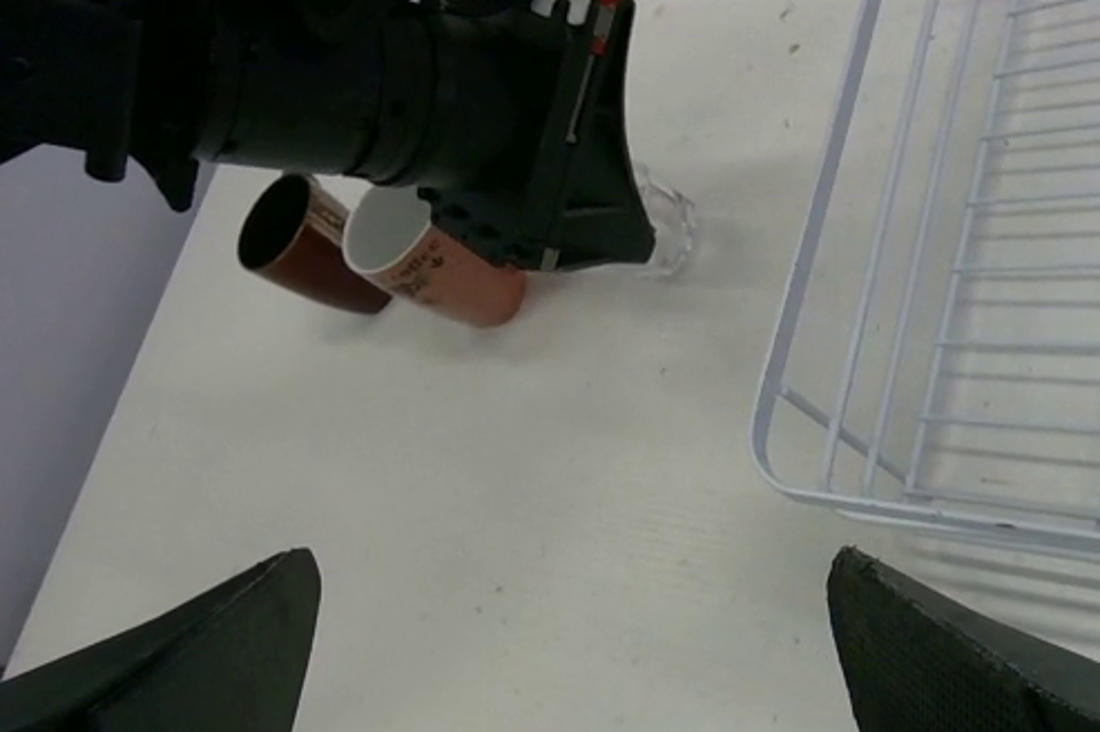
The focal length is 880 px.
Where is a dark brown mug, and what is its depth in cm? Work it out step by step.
Position in the image: (293, 235)
Edge pixels: (301, 292), (343, 208)
Span in the image = sqrt((343 - 301)**2 + (292 - 208)**2) = 94 px
Real span ~ 5.6 cm
Distance = focal length * real span / span in the image = 880 * 5.6 / 94 = 52.4 cm
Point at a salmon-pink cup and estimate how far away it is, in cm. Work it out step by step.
Position in the image: (396, 251)
Edge pixels: (356, 210), (510, 320)
Span in the image = sqrt((510 - 356)**2 + (320 - 210)**2) = 189 px
Real span ~ 10.1 cm
Distance = focal length * real span / span in the image = 880 * 10.1 / 189 = 47.0 cm
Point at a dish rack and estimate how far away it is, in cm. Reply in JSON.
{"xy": [1020, 347], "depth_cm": 32.8}
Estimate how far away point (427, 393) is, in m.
0.515
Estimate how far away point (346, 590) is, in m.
0.498
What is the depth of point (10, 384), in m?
0.726
